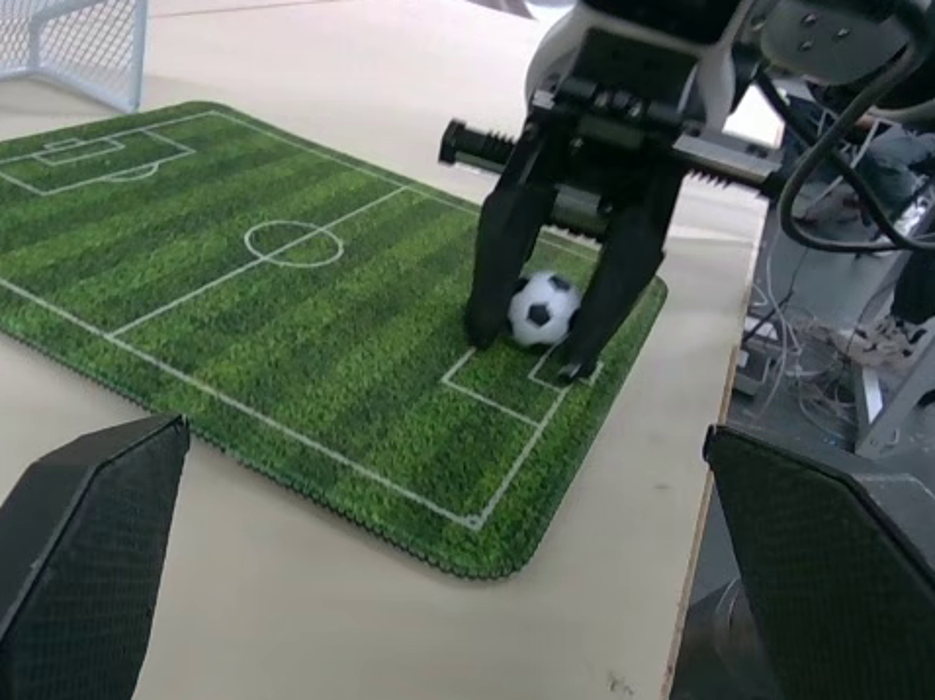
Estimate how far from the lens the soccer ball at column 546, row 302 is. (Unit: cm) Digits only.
23.9
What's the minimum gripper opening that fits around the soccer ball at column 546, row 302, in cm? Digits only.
2.1
